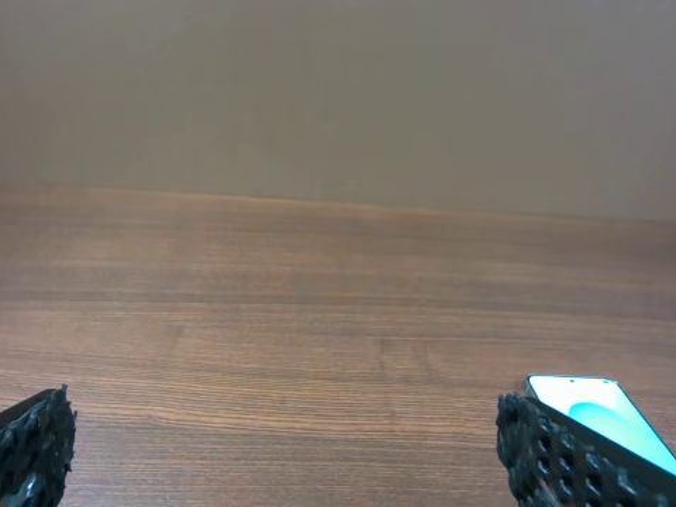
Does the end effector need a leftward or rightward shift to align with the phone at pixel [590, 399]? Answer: To reach the phone at pixel [590, 399], the hand has to go right.
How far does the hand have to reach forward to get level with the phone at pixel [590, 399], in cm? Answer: Projected onto the approach axis, the distance from the fingertips to the phone at pixel [590, 399] comes to 17.8 centimeters.
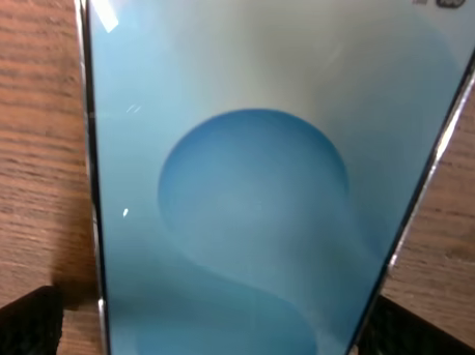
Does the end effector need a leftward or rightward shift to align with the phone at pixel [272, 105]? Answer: To reach the phone at pixel [272, 105], the hand has to go right.
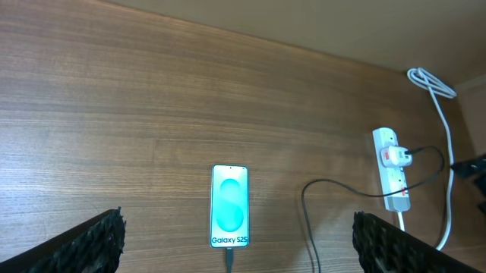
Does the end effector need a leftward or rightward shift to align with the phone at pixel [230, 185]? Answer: To reach the phone at pixel [230, 185], the hand has to go left.
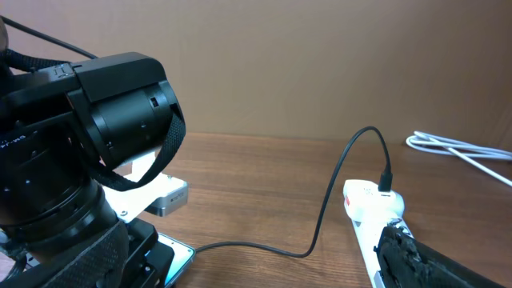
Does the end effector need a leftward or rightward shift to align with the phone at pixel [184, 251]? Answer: To reach the phone at pixel [184, 251], the hand has to go left.
